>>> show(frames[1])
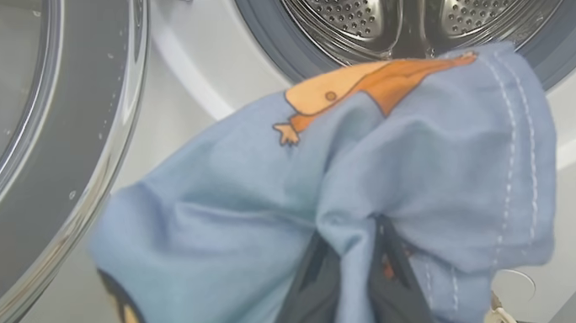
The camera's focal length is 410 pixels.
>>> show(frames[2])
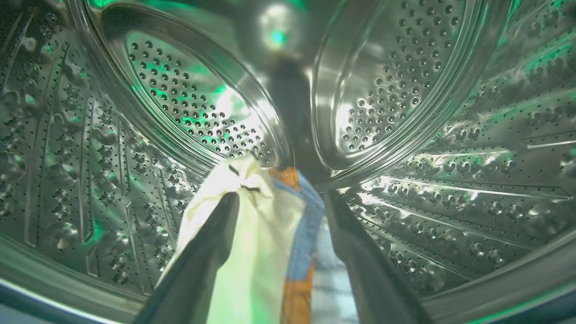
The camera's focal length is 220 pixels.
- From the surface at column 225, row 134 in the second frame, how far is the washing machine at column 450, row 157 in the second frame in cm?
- 33cm
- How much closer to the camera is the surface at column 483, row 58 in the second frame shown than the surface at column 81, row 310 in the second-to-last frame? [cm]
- 33cm
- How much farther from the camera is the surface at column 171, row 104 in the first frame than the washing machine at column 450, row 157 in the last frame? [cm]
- 14cm
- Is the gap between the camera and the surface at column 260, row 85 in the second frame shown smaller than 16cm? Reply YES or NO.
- NO
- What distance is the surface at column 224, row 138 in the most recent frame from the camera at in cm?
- 38cm
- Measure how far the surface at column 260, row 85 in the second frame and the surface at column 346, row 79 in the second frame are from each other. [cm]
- 12cm
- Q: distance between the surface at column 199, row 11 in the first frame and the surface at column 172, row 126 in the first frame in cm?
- 11cm
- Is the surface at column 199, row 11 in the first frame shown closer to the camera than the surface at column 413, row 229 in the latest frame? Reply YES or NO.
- NO
